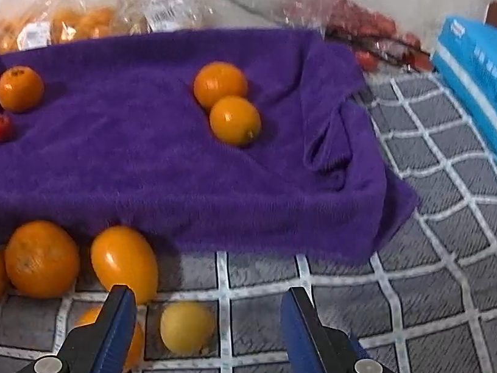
Could the gripper sweep through the whole left half of the photo and hit the part of the purple towel @ <117, 144>?
yes

Suppose you tipped the photo onto its side so its top edge faced right. Which of the small round yellow-green fruit @ <189, 325> or the orange @ <40, 252> would sit nearer the right edge?
the orange

Does a push to the right in the image carry the orange @ <40, 252> away from or toward the small round yellow-green fruit @ <189, 325>?
toward

If this image were projected onto a thin screen and watched from behind the screen, would the small round yellow-green fruit @ <189, 325> appear to the left or right of the orange @ <40, 252>?
left

